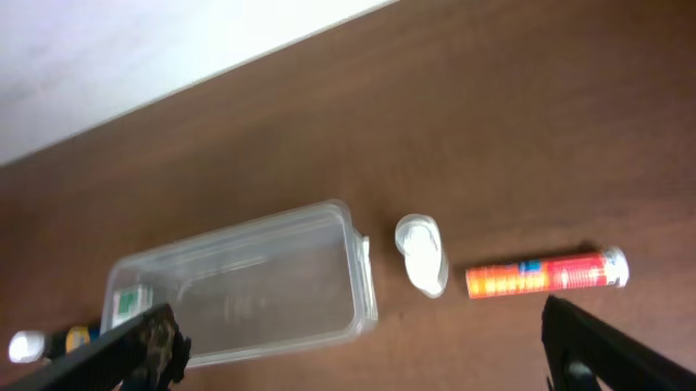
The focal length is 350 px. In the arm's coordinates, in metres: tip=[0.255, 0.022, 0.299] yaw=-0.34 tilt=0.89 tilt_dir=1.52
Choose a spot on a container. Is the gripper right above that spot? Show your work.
Container: pixel (262, 282)
Going straight down, the gripper lands at: (446, 341)
Error right in the picture ≈ -0.228 m
Error up in the picture ≈ 0.071 m
Picture right, in the arm's axes = (cos(yaw), sin(yaw)) = (cos(-0.34), sin(-0.34)) = (0.943, -0.333)
Picture up, in the arm's axes = (-sin(yaw), cos(yaw)) = (0.333, 0.943)
Move = error right · picture right + error up · picture up = -0.228 · (0.943, -0.333) + 0.071 · (0.333, 0.943) = (-0.191, 0.143) m
New position = tip + move = (0.255, 0.022) + (-0.191, 0.143) = (0.064, 0.165) m
Distance to move = √((-0.191)² + 0.143²) = 0.239 m
Lined up (within 0.02 m)? 0.239 ≥ 0.02, so no
